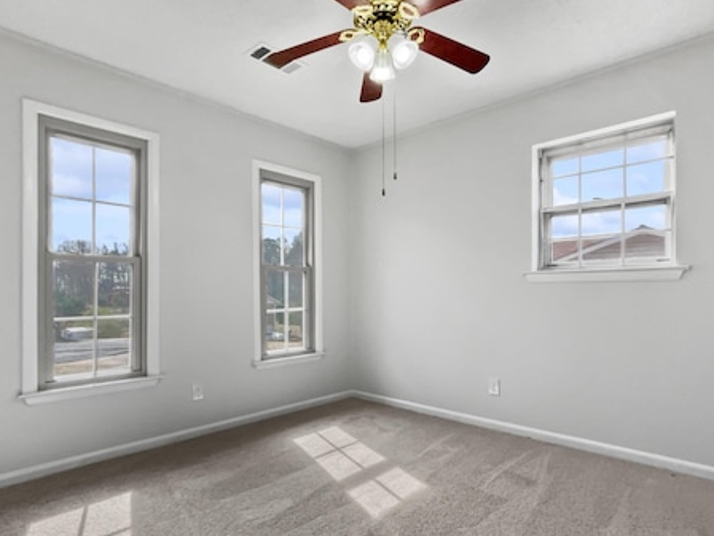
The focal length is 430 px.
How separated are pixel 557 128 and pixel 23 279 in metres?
3.80

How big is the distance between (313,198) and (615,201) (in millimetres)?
2714

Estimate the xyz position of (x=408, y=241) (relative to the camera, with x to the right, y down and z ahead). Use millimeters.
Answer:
(510, -234, 4280)

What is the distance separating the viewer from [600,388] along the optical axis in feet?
9.88

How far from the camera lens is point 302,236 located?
452cm

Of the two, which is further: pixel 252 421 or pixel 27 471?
pixel 252 421

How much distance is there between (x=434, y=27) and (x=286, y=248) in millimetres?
2347

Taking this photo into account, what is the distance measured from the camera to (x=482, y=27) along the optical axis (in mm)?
2688

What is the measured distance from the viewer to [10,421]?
2.58 metres

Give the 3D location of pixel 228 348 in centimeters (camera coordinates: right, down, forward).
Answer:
(-110, 71, 369)

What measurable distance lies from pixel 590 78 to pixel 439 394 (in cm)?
277

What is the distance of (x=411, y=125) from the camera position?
4.19 meters

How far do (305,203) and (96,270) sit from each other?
2.07 m

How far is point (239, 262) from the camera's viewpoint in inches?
150

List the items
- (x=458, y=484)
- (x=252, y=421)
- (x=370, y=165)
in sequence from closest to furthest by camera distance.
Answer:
(x=458, y=484)
(x=252, y=421)
(x=370, y=165)

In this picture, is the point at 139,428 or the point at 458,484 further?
the point at 139,428

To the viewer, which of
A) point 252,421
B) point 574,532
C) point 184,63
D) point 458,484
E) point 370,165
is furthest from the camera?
point 370,165

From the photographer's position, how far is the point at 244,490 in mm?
2464

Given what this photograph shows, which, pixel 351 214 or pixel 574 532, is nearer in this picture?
pixel 574 532

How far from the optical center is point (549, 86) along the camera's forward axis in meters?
3.41

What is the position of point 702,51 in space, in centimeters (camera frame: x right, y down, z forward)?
(212, -130, 277)

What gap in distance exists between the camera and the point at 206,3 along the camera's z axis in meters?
2.51

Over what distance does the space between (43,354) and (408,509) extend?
248 centimetres
